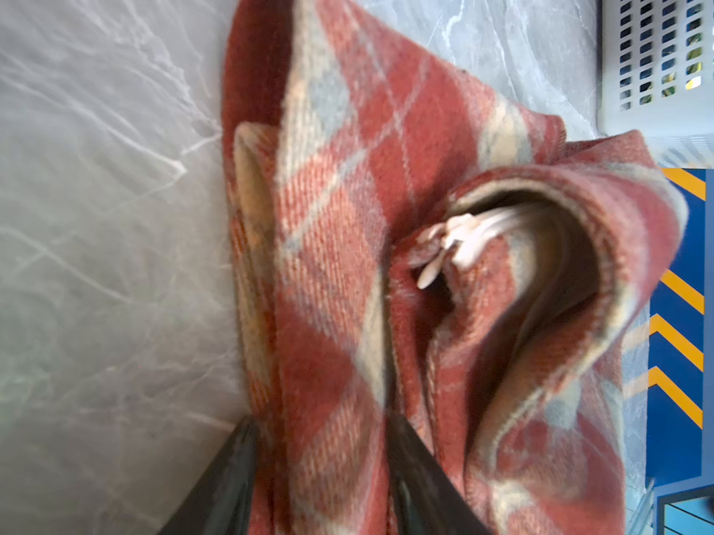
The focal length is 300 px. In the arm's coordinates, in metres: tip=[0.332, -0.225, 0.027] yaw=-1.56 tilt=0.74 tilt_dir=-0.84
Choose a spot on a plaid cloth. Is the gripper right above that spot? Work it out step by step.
Plaid cloth: pixel (374, 143)
Spot straight below the gripper: (321, 435)
Gap right in the image ≈ 0.005 m
Gap up in the image ≈ 0.081 m
Image right, in the arm's axes = (cos(yaw), sin(yaw)) = (cos(-1.56), sin(-1.56)) = (0.011, -1.000)
Image up, in the arm's axes = (-sin(yaw), cos(yaw)) = (1.000, 0.011)
Move = gap right × image right + gap up × image up = 0.005 × (0.011, -1.000) + 0.081 × (1.000, 0.011) = (0.081, -0.004) m
Goal = tip + move = (0.332, -0.225) + (0.081, -0.004) = (0.413, -0.229) m
Length of the move = √(0.081² + (-0.004)²) = 0.081 m
Lined up (within 0.02 m)? 0.081 ≥ 0.02, so no
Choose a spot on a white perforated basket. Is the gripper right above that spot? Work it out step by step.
White perforated basket: pixel (680, 49)
Spot straight below the gripper: (321, 435)
Gap right in the image ≈ 0.325 m
Gap up in the image ≈ 0.212 m
Image right, in the arm's axes = (cos(yaw), sin(yaw)) = (cos(-1.56), sin(-1.56)) = (0.011, -1.000)
Image up, in the arm's axes = (-sin(yaw), cos(yaw)) = (1.000, 0.011)
Move = gap right × image right + gap up × image up = 0.325 × (0.011, -1.000) + 0.212 × (1.000, 0.011) = (0.216, -0.323) m
Goal = tip + move = (0.332, -0.225) + (0.216, -0.323) = (0.548, -0.548) m
Length of the move = √(0.216² + (-0.323)²) = 0.389 m
Lined up (within 0.02 m)? 0.389 ≥ 0.02, so no
